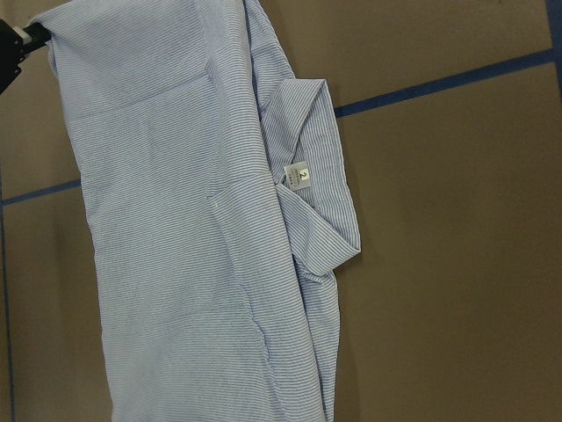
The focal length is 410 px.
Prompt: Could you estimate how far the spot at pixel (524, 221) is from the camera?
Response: 30.3 cm

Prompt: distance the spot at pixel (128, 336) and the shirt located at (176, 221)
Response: 15.3 cm

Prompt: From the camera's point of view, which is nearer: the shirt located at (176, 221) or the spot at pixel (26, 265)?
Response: the shirt located at (176, 221)

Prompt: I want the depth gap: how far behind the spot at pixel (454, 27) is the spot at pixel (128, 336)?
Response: 15.7 cm

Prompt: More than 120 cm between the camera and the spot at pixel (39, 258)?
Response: no

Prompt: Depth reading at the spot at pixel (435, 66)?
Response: 33.6 cm

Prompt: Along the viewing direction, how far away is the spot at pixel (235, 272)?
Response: 38.9 cm

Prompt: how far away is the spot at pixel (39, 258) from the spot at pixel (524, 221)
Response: 62.1 cm

